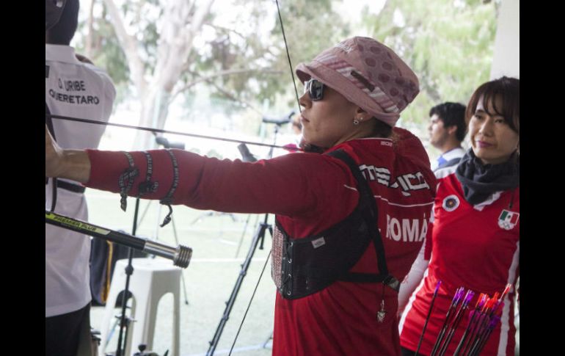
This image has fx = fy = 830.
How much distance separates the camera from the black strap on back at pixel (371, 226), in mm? ~1847 millimeters
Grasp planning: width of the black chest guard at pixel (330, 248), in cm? ~28 centimeters
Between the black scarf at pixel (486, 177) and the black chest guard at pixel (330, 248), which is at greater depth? the black scarf
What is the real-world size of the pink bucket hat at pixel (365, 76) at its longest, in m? ~0.28 meters
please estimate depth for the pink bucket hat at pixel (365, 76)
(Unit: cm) ~192 centimeters
